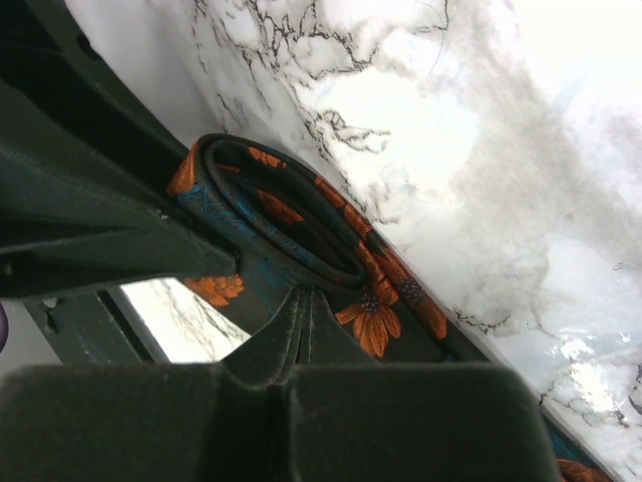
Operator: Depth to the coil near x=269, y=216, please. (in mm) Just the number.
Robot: 150
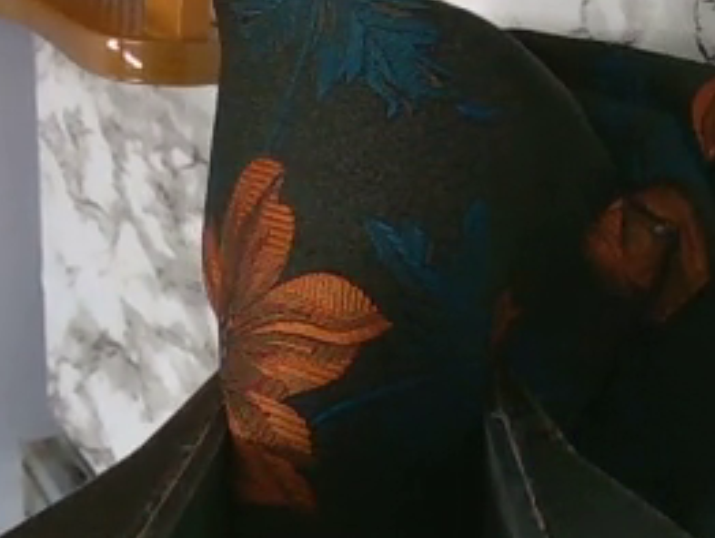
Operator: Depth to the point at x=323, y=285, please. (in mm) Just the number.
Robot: 115
